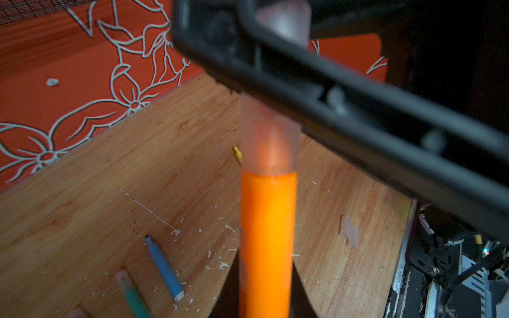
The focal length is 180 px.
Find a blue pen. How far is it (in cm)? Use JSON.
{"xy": [151, 243], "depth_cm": 32.1}
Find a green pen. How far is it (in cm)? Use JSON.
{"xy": [135, 300], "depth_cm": 5.9}
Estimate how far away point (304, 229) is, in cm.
34.2
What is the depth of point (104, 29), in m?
0.428
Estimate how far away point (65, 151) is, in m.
0.467
